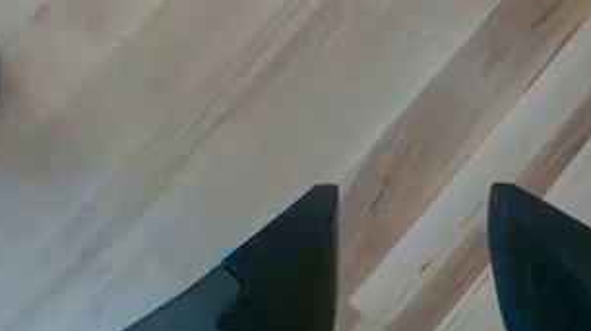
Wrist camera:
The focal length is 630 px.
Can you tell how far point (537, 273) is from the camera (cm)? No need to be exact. Close to 8 centimetres.
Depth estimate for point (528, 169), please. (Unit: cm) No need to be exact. Its depth is about 34 centimetres.
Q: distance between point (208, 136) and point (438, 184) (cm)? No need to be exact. The distance is about 13 centimetres.
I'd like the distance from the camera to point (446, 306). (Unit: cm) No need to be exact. Somewhere near 33 centimetres.
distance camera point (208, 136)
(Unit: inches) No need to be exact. It's 13 inches away.
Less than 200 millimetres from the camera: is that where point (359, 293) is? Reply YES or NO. NO
